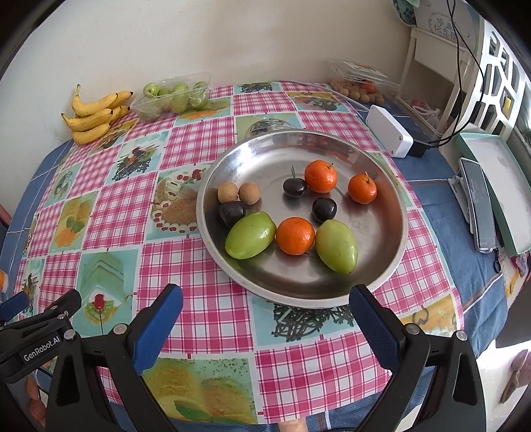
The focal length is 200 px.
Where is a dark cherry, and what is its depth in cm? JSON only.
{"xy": [325, 207], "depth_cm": 21.3}
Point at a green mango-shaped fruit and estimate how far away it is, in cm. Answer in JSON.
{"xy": [251, 234], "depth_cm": 18.5}
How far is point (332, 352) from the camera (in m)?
0.154
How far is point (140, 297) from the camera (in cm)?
18.4
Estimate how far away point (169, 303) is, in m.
0.089
